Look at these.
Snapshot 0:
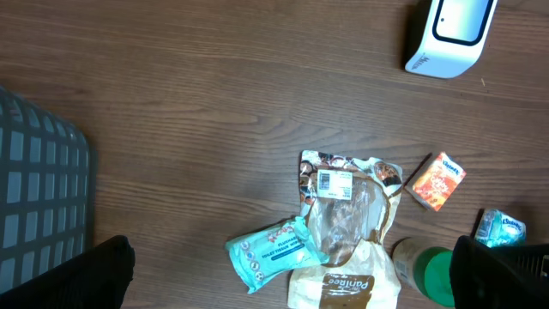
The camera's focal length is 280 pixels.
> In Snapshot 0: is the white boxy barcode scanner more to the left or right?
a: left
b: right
b
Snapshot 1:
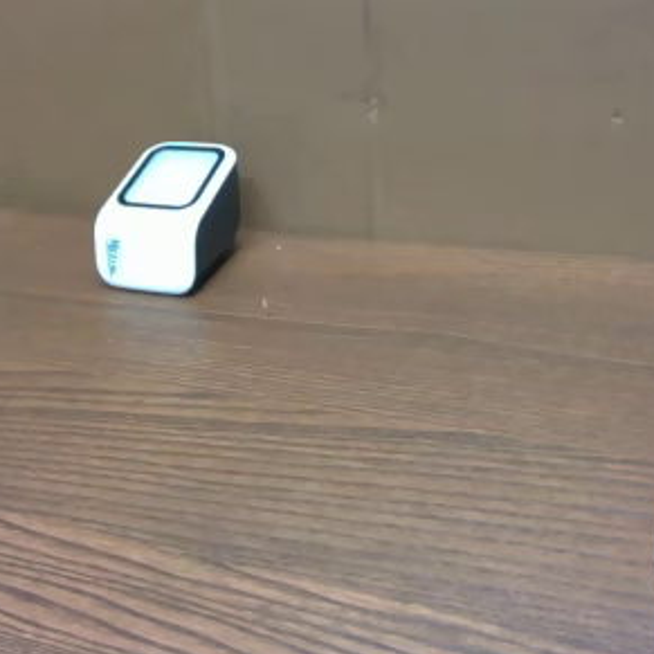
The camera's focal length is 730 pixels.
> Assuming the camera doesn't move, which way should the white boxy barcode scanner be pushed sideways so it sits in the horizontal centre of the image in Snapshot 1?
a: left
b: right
b
